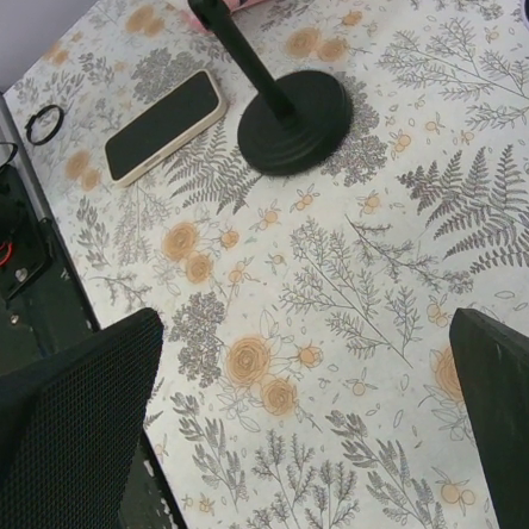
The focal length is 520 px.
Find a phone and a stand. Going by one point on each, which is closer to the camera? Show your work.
Phone: at (187, 110), depth ≈ 54.4 cm
Stand: at (296, 118), depth ≈ 46.2 cm
Depths: 46.2 < 54.4
Closer: stand
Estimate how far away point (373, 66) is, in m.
0.475
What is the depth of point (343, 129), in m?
0.453
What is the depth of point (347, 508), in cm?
34.1
